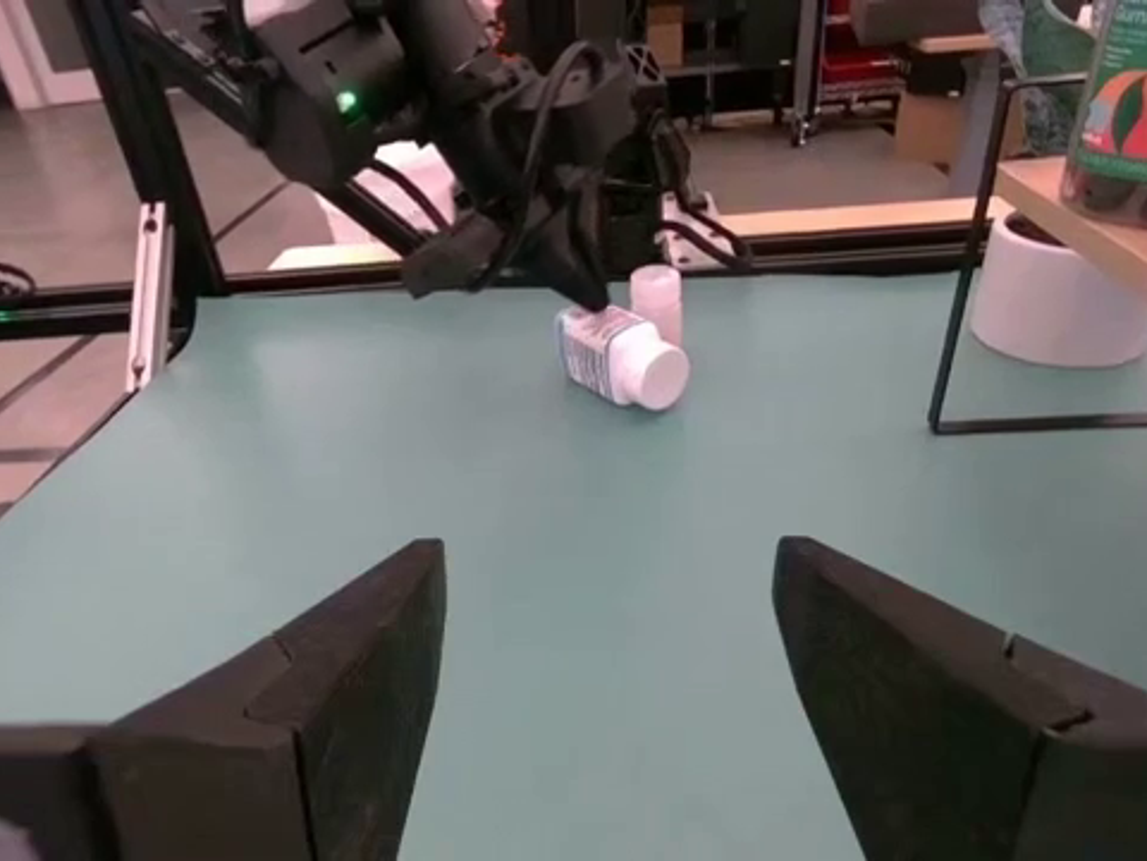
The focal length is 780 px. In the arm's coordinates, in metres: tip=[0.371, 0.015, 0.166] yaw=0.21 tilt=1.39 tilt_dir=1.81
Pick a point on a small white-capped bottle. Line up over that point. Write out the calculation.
Small white-capped bottle: pixel (655, 278)
Spot straight below the gripper: below the picture
Error right in the picture ~ 0.053 m
Error up in the picture ~ 0.388 m
Picture right, in the arm's axes = (cos(yaw), sin(yaw)) = (cos(0.21), sin(0.21)) = (0.978, 0.208)
Picture up, in the arm's axes = (-sin(yaw), cos(yaw)) = (-0.208, 0.978)
Move = error right * picture right + error up * picture up = 0.053 * (0.978, 0.208) + 0.388 * (-0.208, 0.978) = (-0.029, 0.390) m
Target = tip + move = (0.371, 0.015) + (-0.029, 0.390) = (0.342, 0.405) m
Distance to move = sqrt((-0.029)**2 + 0.390**2) = 0.391 m
Lined up before moving (within 0.02 m)? 0.391 >= 0.02, so no
